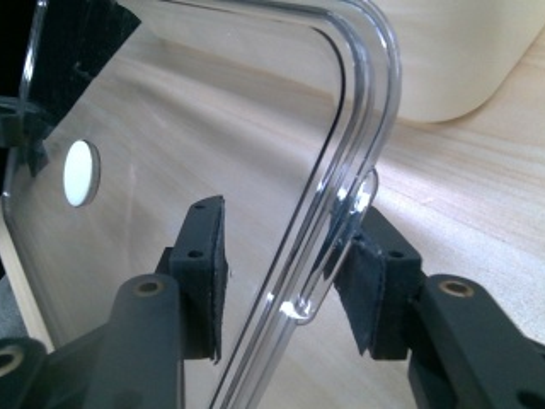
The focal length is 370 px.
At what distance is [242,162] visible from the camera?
0.207 m

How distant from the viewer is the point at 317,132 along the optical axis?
193 mm

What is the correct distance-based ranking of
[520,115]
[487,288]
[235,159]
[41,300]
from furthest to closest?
[41,300]
[235,159]
[520,115]
[487,288]

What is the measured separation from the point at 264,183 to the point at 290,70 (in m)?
0.064

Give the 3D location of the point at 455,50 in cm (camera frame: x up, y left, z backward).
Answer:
(5.1, -6.0, -12.6)

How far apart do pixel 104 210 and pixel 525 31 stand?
0.805ft

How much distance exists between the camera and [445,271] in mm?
139

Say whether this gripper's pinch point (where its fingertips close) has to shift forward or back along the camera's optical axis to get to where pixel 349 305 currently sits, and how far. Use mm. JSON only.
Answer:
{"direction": "back", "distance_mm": 22}

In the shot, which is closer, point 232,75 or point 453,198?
point 453,198

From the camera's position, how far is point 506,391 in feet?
0.168

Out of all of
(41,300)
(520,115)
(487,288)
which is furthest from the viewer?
(41,300)

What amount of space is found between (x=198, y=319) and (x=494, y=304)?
5.5 cm

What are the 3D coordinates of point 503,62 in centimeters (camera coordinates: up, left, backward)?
(5.4, -8.8, -14.6)

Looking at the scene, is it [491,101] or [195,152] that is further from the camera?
[195,152]

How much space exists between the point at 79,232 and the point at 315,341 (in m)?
0.190

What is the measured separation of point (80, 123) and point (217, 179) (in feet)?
0.557

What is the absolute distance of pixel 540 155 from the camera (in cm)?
14.3

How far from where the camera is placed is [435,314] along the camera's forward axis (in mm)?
68

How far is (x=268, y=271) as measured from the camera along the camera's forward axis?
17.0 cm

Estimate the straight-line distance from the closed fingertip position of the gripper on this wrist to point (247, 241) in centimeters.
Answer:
7.3

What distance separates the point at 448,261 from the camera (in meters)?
0.140

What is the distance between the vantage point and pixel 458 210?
14.7 centimetres

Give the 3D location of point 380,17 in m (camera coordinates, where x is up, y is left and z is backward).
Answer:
(0.049, -0.028, -0.099)

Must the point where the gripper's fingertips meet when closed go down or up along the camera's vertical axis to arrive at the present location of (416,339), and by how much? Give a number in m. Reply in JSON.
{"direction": "down", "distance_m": 0.020}

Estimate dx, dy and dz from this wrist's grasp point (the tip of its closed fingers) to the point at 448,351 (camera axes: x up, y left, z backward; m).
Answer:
(-0.018, -0.028, 0.051)

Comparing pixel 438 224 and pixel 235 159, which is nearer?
pixel 438 224

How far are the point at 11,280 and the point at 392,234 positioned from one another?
11.13 inches
